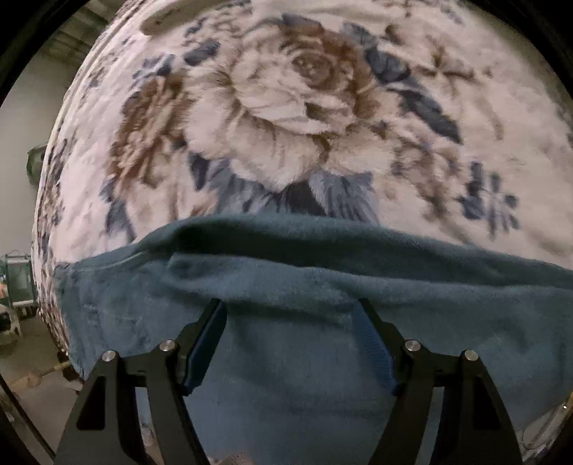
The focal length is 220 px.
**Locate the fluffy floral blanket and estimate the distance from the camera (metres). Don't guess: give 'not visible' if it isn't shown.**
(x=287, y=118), 0.159 m

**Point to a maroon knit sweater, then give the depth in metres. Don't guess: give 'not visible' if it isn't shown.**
not visible

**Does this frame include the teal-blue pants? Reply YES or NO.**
YES

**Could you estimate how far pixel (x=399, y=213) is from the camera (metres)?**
Around 0.141 m

